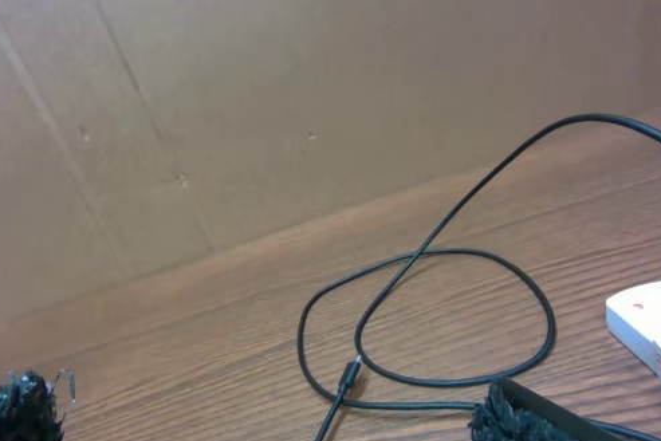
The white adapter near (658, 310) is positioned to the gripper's right.
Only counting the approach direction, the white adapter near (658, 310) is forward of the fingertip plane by 6.1 in.
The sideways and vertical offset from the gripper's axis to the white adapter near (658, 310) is 9.3 in to the right and 3.1 in down.
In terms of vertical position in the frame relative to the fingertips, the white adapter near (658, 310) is further up.
